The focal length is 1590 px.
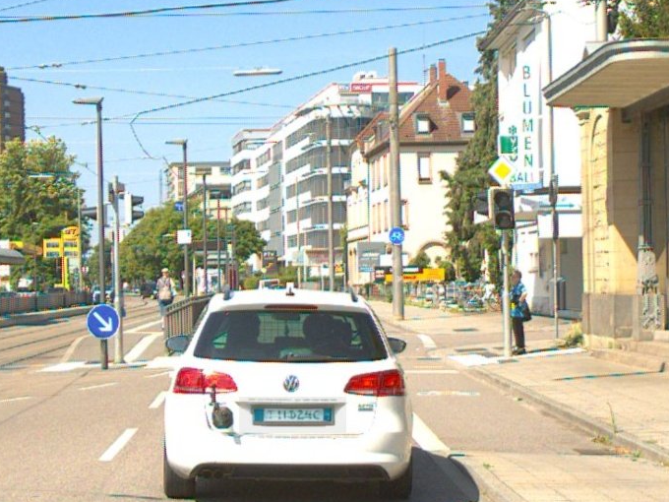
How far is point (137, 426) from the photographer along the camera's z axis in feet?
54.3

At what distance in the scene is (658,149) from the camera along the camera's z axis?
91.6 ft

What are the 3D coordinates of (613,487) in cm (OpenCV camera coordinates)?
(197, 159, 1127)

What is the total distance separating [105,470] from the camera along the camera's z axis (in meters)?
12.8

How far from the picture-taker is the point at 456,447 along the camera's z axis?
588 inches

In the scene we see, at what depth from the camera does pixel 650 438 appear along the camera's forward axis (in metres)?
14.9

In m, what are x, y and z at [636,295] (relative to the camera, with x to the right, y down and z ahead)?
(5.00, 0.71, 26.44)

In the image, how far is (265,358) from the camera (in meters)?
10.1

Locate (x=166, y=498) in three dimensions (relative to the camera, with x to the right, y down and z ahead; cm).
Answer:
(-120, 168, 1128)

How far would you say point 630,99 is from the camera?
2744cm

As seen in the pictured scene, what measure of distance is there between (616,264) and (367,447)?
19.1 m

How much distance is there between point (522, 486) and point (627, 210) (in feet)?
57.6

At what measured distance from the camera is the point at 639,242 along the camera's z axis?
2696cm

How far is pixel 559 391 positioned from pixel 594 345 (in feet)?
25.5

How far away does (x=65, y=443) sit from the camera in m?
15.0
